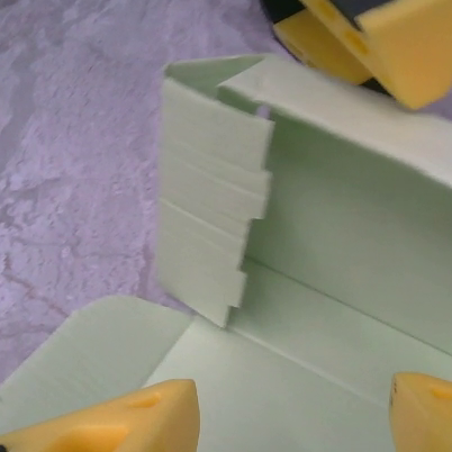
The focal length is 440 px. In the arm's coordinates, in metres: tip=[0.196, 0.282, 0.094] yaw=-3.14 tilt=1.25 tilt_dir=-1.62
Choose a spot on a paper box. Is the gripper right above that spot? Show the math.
Paper box: pixel (351, 240)
Where the gripper would land: below the image
Error right in the image ≈ 0.031 m
Error up in the image ≈ 0.087 m
Image right, in the arm's axes = (cos(yaw), sin(yaw)) = (cos(-3.14), sin(-3.14)) = (-1.000, -0.002)
Image up, in the arm's axes = (-sin(yaw), cos(yaw)) = (0.002, -1.000)
Move = error right × image right + error up × image up = 0.031 × (-1.000, -0.002) + 0.087 × (0.002, -1.000) = (-0.031, -0.087) m
Target = tip + move = (0.196, 0.282) + (-0.031, -0.087) = (0.165, 0.195) m
Length of the move = √((-0.031)² + (-0.087)²) = 0.092 m
Lined up (within 0.02 m)? 0.092 ≥ 0.02, so no
